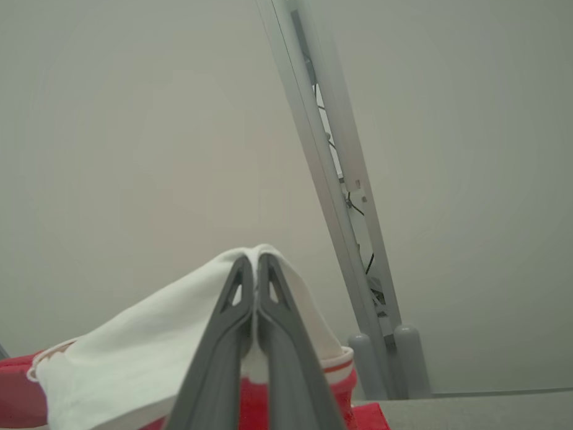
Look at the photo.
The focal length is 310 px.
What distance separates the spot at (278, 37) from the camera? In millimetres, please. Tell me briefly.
417 mm from the camera.
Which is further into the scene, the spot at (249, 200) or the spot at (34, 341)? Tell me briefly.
The more distant is the spot at (34, 341).
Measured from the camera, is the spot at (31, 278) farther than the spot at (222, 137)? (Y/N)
Y
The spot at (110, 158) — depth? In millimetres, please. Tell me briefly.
Looks like 515 mm.
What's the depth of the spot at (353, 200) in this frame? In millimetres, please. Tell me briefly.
The camera is 470 mm from the spot at (353, 200).
